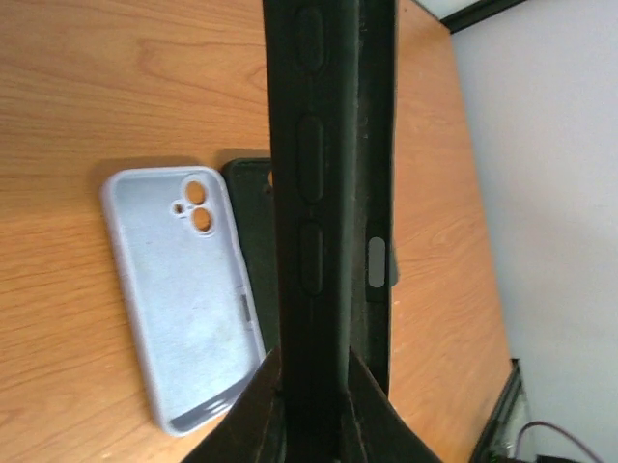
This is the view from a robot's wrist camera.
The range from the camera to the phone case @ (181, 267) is 22.9 centimetres.
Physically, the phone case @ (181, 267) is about 15.3 centimetres in length.
